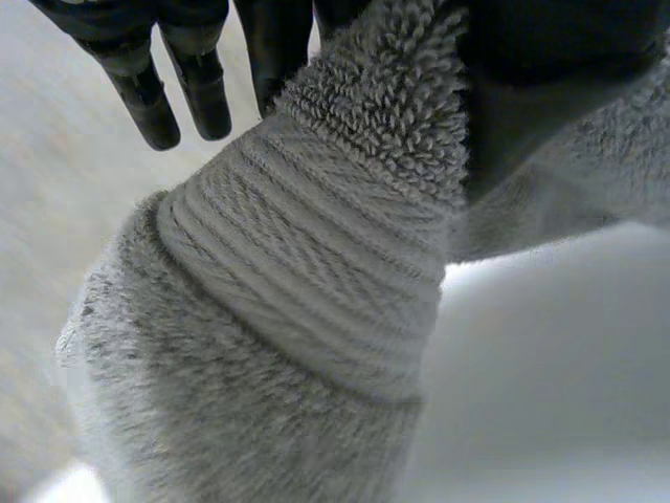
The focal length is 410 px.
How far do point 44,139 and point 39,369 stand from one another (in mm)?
320

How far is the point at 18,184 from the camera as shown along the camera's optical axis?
0.552 meters

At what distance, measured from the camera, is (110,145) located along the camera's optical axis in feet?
1.942

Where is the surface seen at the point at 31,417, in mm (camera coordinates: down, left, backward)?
(227, 425, -570)

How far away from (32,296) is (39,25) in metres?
0.367

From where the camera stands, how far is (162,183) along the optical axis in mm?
622

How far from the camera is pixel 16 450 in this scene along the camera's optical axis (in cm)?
56.4

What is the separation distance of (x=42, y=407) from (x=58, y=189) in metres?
0.308

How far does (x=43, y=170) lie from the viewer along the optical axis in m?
0.562

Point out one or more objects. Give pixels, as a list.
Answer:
- towel (315, 294)

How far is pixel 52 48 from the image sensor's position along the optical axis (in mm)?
558

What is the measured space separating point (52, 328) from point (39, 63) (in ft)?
1.196

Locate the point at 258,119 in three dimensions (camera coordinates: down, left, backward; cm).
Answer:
(-22.1, 12.8, -67.2)

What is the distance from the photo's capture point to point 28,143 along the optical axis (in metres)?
0.554

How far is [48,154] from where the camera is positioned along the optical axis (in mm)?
564
